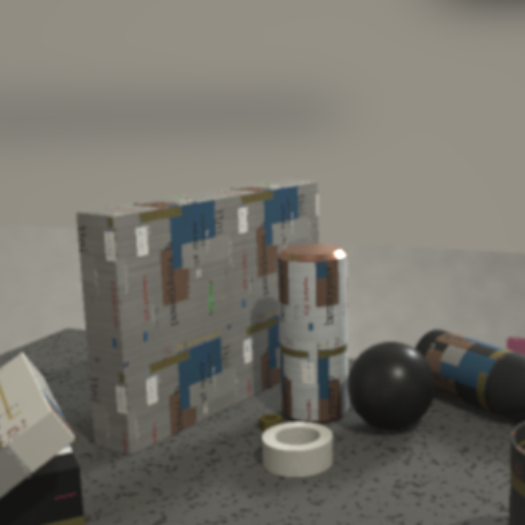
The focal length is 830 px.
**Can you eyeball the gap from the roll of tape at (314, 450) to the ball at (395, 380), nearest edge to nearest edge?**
~0.034 m.

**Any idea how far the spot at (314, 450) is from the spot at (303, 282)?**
~0.127 m.

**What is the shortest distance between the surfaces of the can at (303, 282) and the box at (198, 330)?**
~0.041 m.

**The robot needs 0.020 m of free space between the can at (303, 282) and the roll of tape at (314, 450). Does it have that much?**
Yes.

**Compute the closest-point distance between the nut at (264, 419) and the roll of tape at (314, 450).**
~0.031 m.

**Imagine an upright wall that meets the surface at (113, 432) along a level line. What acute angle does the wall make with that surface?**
~0 deg.

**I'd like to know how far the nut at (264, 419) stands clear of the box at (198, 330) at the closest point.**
~0.046 m.

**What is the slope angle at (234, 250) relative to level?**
~90 deg.

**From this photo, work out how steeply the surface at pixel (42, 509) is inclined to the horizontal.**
~90 deg.

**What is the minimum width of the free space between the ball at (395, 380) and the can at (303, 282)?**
~0.006 m.

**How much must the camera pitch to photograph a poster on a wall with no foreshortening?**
~11 deg.

